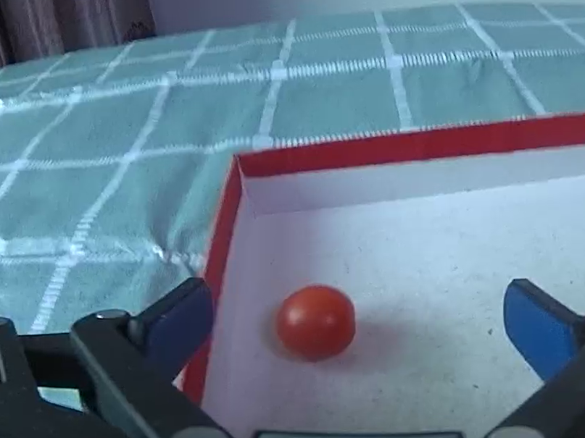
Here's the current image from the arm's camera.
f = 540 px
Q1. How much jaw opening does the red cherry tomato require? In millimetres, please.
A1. 28

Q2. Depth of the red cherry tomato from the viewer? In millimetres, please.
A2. 182

